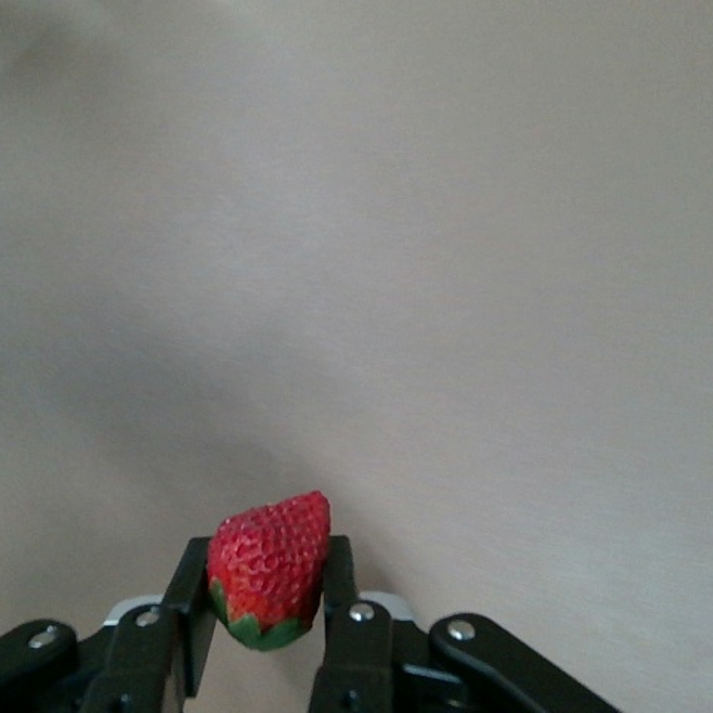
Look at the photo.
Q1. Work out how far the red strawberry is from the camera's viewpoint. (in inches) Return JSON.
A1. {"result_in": 5.0}

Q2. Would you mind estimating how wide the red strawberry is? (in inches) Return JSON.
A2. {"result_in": 1.0}

